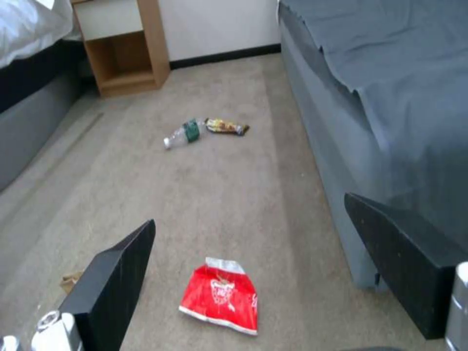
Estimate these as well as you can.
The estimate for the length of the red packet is 6 inches.
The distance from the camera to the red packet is 19 inches.
